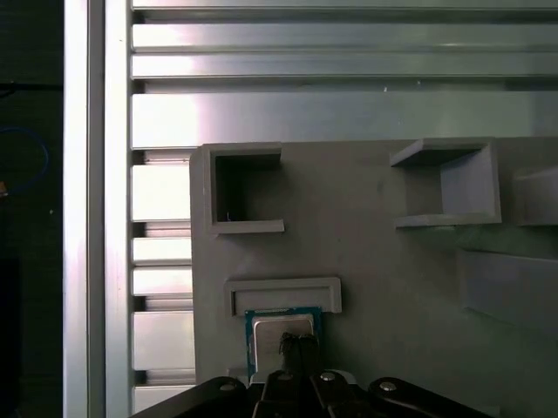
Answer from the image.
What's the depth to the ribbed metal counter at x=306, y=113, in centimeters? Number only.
19.2
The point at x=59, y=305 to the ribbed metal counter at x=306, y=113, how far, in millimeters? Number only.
1097
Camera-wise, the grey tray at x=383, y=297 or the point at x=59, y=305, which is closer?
grey tray at x=383, y=297
